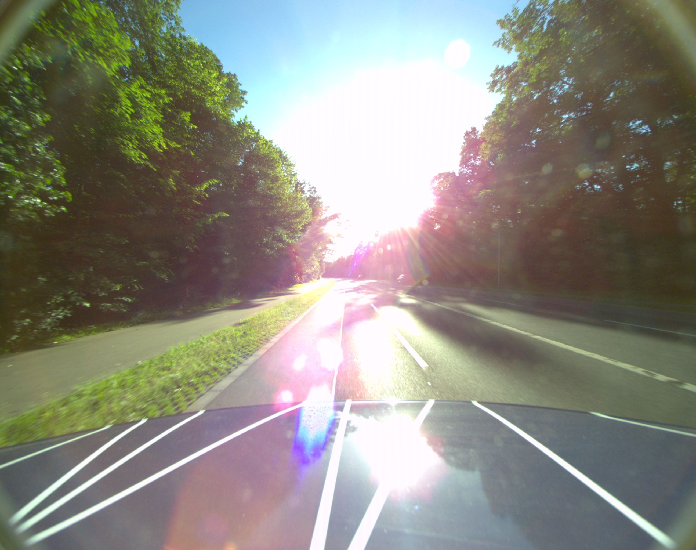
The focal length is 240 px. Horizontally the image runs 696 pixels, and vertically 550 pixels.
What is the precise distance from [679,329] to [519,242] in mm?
25933

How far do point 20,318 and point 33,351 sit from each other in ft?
3.56

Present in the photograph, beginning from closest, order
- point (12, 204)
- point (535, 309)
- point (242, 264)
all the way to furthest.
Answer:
point (12, 204) → point (535, 309) → point (242, 264)

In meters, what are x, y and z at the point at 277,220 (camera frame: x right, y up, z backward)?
(-5.66, 4.44, -19.17)

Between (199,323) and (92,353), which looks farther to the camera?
(199,323)

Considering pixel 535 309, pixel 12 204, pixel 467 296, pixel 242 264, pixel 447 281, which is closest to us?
pixel 12 204

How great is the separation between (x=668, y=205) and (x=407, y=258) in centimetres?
4480

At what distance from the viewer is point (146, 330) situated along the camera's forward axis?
7830mm

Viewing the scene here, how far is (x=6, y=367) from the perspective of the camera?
4.73 metres

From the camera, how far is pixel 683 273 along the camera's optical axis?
11.6 m

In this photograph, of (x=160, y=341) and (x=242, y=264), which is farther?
(x=242, y=264)

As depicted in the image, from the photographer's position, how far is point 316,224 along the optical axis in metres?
49.5

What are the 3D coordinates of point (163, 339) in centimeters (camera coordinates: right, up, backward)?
(-519, -171, -683)

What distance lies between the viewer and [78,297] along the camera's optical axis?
257 inches

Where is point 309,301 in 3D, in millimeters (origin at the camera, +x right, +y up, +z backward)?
(-2558, -1534, -15733)

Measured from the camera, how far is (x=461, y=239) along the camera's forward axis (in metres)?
32.5

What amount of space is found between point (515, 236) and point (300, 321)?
26.9 m

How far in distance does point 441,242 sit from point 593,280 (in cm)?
1819

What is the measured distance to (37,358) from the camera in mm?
5169

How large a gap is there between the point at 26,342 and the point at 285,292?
1946 cm

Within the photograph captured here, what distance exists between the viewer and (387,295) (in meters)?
19.1

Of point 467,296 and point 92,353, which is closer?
point 92,353

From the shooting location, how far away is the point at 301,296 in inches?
778
